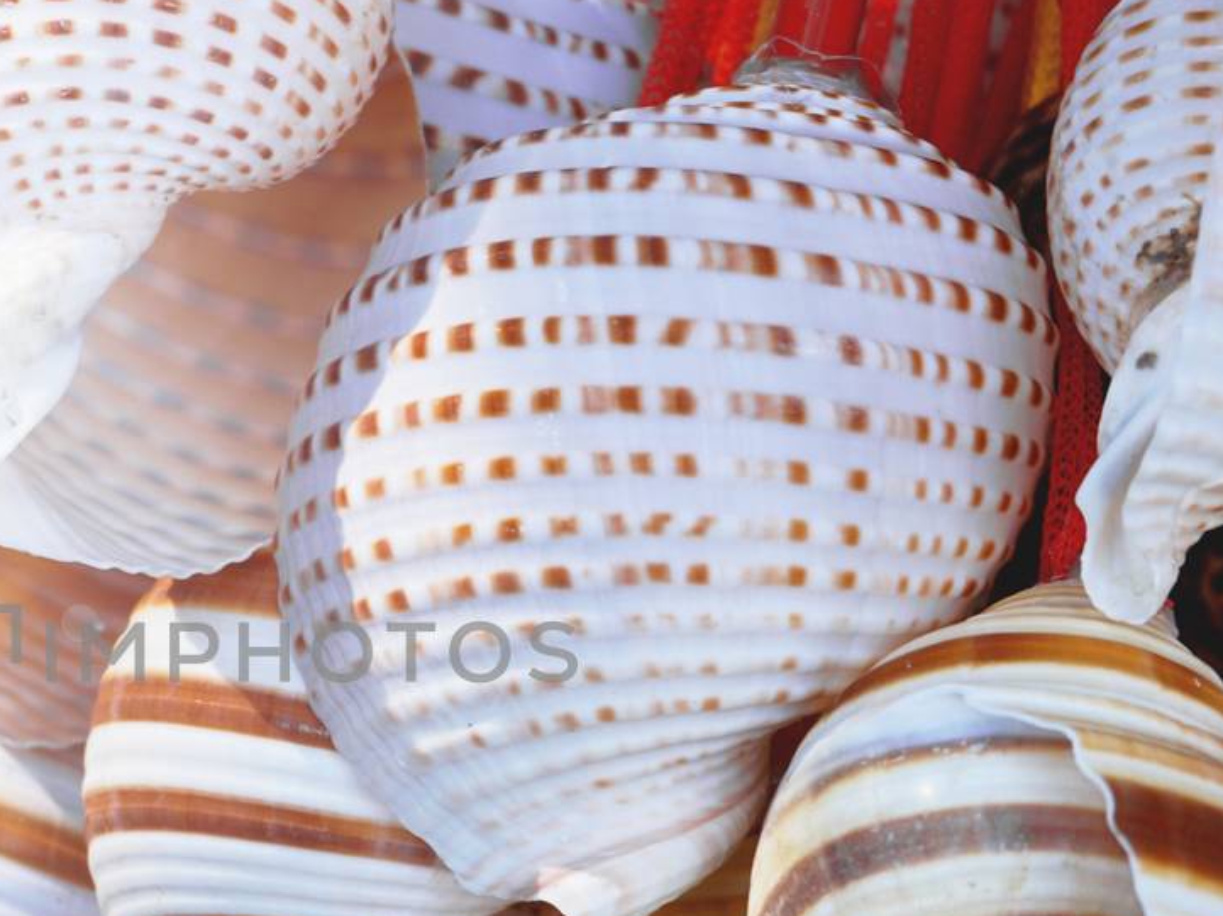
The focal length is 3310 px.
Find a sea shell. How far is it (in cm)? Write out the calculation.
Location: (651, 473)
Edge pixels: (392, 806), (912, 139)
Span in pixels = √((912 − 392)² + (806 − 139)²) = 846 px
True span ≈ 10.1 cm
Distance = focal length × true span ÷ span in pixels = 3310 × 10.1 ÷ 846 = 39.5 cm
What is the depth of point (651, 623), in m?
0.389
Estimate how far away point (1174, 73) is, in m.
0.381
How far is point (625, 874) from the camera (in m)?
0.406
